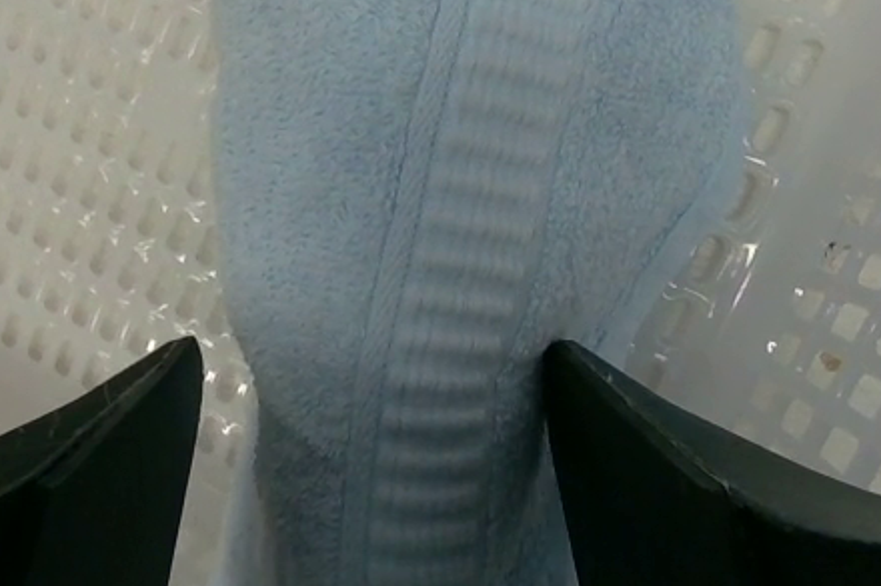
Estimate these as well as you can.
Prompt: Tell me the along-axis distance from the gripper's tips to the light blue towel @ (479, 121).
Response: 1.4 centimeters forward.

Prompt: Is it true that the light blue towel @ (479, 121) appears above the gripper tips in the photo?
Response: Yes.

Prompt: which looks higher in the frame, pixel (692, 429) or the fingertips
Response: The fingertips.

